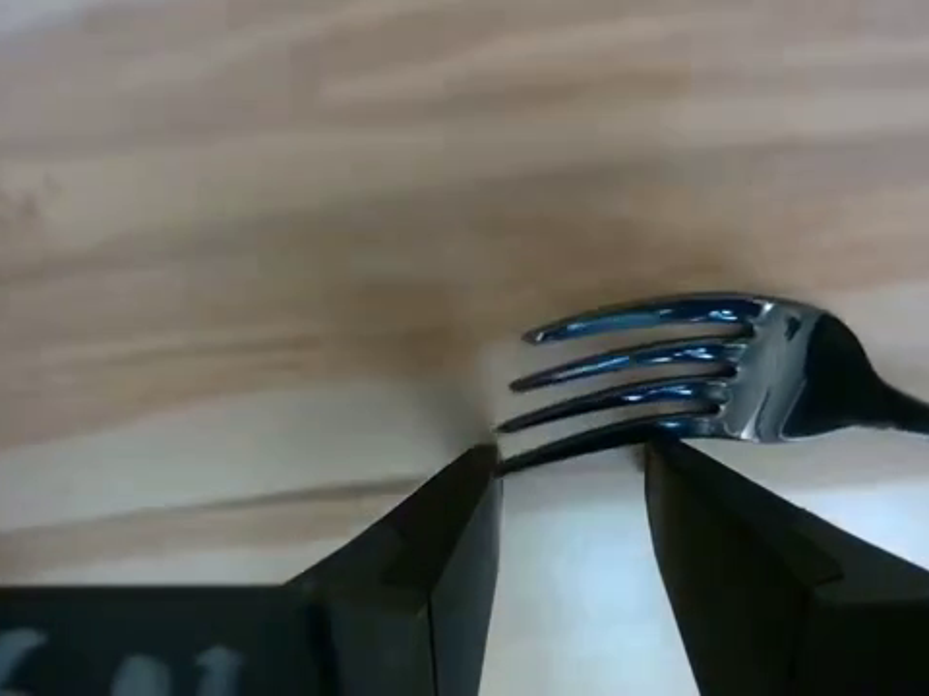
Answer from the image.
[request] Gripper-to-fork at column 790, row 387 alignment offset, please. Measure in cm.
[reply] right 3.4, up 1.7
